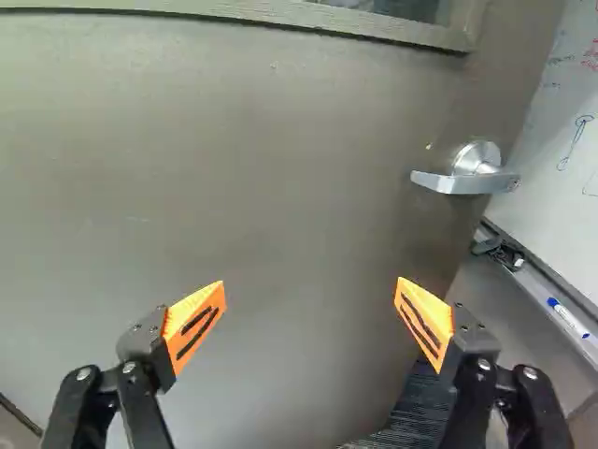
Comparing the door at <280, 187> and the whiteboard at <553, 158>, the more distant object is the whiteboard.
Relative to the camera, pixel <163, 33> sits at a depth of 20.3 centimetres.
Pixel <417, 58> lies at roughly 26.0 centimetres from the camera.
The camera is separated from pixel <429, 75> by 27.1 centimetres.
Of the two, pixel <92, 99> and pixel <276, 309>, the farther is pixel <276, 309>.
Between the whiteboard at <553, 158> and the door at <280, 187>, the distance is 82.4 centimetres.
